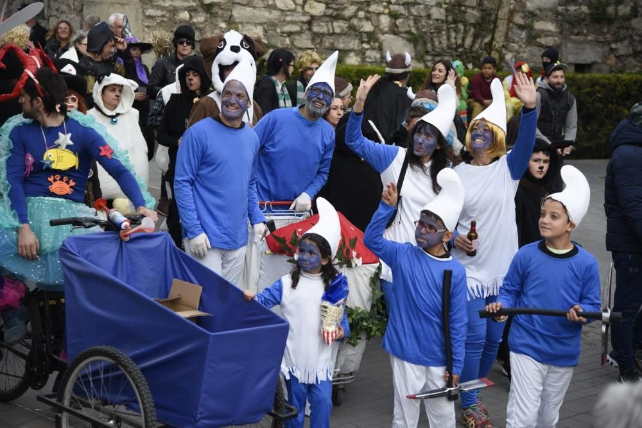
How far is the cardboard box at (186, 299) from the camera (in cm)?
947.3
